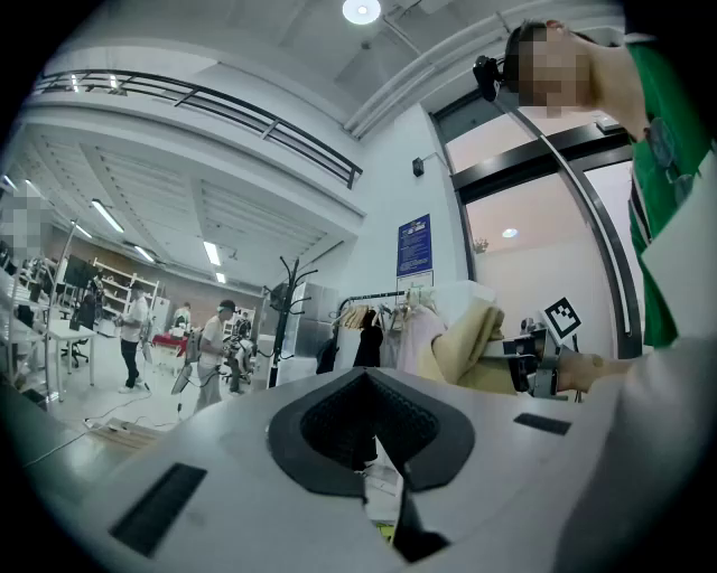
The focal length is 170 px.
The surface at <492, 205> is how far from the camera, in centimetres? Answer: 108.7 centimetres.
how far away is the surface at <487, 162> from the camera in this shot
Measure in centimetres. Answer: 105.2 centimetres.
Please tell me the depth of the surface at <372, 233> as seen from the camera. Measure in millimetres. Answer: 1698 millimetres.
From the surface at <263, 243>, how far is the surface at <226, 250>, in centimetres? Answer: 67.9 centimetres.
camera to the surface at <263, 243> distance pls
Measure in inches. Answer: 110.6 inches.
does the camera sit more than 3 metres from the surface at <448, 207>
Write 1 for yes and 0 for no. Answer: 0
